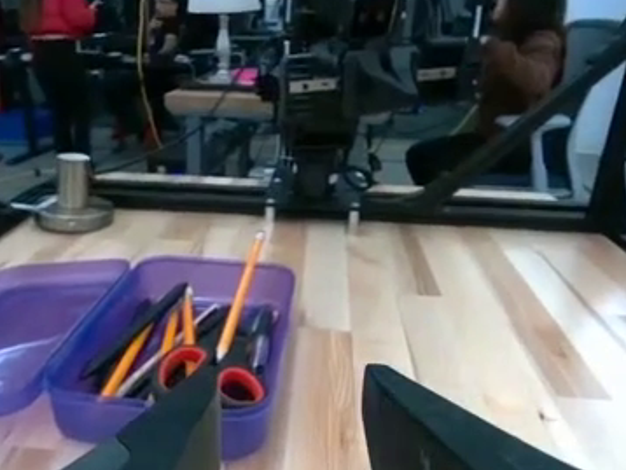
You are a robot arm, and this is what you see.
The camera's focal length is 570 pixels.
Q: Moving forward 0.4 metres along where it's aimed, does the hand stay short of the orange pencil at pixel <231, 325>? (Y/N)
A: N.
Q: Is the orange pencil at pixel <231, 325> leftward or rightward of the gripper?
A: Left.
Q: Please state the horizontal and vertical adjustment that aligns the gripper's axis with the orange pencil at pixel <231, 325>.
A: Left: 0.021 metres, then down: 0.103 metres.
